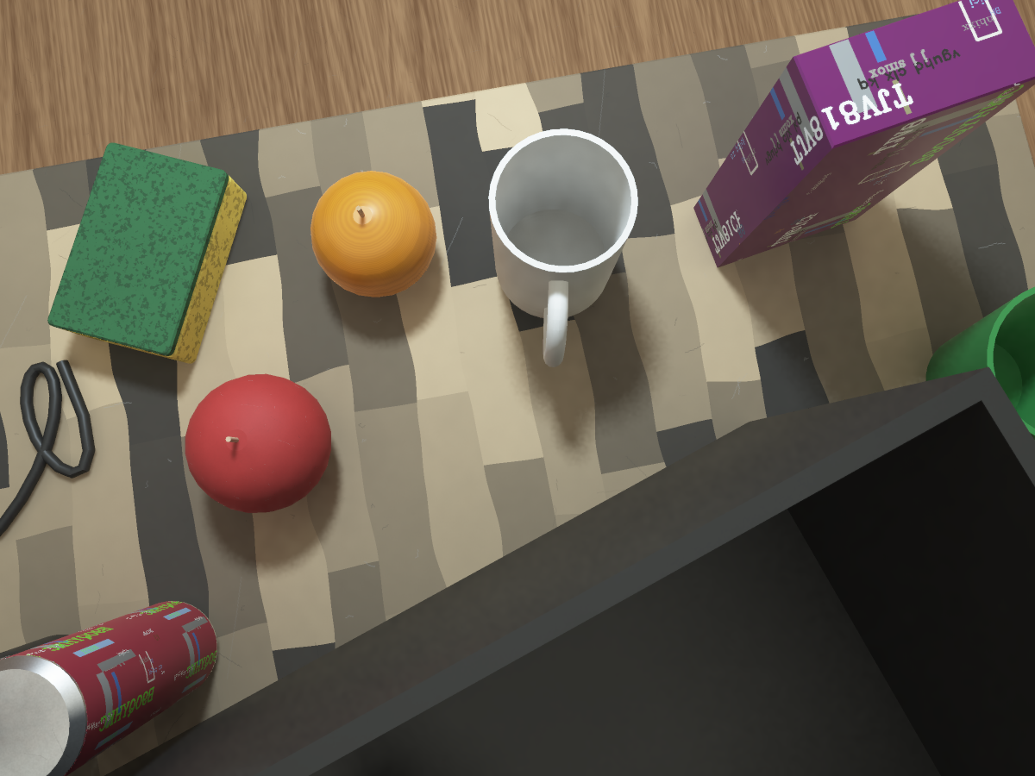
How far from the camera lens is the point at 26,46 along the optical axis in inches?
43.40

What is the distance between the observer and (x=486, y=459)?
427mm

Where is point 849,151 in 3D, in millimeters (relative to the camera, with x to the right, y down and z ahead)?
(132, -94, 291)

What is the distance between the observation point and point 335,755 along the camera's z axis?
0.199 m

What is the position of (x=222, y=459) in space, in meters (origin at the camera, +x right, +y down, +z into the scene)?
(-0.145, 0.035, 0.360)

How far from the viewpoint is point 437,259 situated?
441 millimetres

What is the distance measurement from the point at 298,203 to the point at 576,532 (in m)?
0.261

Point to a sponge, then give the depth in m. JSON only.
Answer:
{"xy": [149, 253], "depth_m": 0.406}

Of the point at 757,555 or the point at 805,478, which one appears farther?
the point at 757,555

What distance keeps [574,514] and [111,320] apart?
0.916 ft

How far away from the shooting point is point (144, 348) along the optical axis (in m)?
0.400

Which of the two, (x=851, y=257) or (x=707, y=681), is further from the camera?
(x=851, y=257)

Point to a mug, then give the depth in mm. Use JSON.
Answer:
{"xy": [561, 224], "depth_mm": 439}

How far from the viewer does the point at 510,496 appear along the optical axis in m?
0.424

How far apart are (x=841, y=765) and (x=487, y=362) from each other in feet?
0.980

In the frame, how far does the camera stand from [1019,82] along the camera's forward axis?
281mm

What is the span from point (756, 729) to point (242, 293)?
15.24 inches

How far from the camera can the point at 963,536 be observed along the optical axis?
256 millimetres
